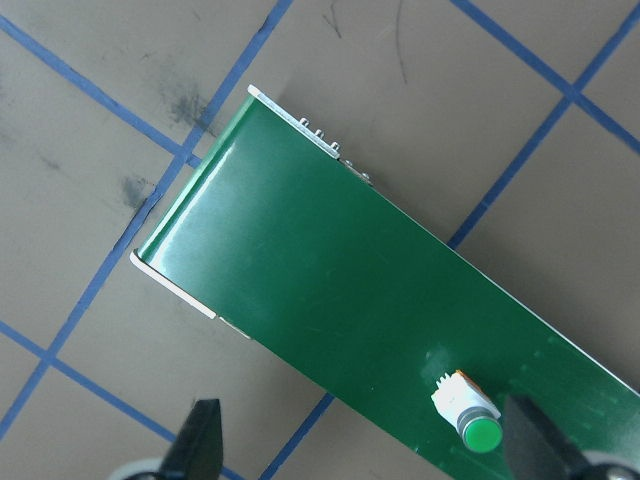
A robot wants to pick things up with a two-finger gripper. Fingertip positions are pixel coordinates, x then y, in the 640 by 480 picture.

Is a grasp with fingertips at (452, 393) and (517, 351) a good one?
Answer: No

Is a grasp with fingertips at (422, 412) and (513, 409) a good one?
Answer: Yes

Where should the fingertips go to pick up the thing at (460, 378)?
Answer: [[433, 423], [501, 389]]

